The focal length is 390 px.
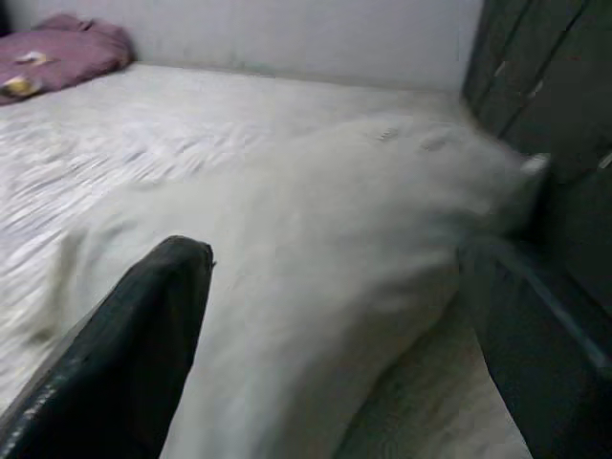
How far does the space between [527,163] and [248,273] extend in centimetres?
46.1

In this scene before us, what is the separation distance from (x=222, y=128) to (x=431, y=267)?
71.9 centimetres

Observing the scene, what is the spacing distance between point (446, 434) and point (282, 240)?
212mm

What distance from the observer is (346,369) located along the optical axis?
267 millimetres

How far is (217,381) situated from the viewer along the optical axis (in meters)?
0.232

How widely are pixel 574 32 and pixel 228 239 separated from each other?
0.557 meters

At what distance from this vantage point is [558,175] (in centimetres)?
51.3

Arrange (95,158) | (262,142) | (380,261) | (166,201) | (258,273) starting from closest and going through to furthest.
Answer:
(258,273), (380,261), (166,201), (95,158), (262,142)

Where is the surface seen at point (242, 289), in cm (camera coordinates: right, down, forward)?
(-4.5, 4.3, 26.9)

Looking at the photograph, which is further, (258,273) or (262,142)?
(262,142)

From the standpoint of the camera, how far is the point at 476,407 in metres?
0.347

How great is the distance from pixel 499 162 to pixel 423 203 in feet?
0.648

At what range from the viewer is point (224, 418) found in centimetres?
22.3

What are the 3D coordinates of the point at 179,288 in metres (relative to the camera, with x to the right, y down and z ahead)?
(-0.026, 0.013, 0.080)

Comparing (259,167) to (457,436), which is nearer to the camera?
(457,436)

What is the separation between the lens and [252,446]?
0.712 feet

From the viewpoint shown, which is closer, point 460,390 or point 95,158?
point 460,390

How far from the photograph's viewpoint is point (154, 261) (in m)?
0.078

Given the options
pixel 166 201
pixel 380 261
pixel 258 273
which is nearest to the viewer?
pixel 258 273

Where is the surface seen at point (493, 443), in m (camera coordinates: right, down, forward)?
(0.153, 0.179, 0.323)

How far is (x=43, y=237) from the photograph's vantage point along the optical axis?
1.794ft

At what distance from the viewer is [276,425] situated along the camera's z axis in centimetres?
22.3

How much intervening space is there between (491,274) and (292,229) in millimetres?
234
